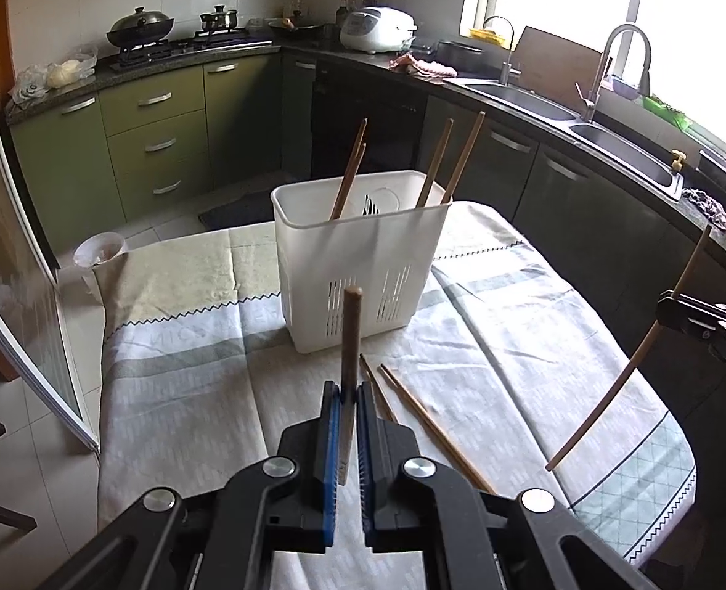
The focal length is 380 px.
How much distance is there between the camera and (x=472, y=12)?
1.305 m

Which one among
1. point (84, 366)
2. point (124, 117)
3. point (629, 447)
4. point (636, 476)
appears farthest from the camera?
point (124, 117)

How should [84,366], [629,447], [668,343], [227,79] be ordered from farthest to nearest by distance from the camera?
[227,79]
[84,366]
[668,343]
[629,447]

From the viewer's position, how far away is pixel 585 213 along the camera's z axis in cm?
85.2

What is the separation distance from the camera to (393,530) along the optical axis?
6.4 cm

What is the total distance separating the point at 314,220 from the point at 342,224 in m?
0.056

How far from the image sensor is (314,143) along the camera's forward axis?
63.50 inches

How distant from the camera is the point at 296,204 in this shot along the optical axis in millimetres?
304

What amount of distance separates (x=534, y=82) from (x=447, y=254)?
1160 mm

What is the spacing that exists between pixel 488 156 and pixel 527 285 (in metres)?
0.668

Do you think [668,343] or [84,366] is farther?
[84,366]

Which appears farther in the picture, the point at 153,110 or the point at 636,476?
the point at 153,110

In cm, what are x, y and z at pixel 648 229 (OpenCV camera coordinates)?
(70.0, -16.1, 72.4)

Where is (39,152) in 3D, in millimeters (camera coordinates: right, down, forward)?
(-1248, -566, 991)

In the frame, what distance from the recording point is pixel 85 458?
2.727 ft

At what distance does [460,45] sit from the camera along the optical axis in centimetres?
128.1

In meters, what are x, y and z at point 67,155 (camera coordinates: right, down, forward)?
(-1.175, -0.570, 1.102)

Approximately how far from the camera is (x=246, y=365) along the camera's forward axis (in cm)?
35.2

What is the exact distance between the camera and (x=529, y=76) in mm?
1197

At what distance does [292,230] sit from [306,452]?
0.196 meters

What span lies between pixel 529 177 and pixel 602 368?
2.309 ft

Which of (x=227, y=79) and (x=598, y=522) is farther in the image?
(x=227, y=79)

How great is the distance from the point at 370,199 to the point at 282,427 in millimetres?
216
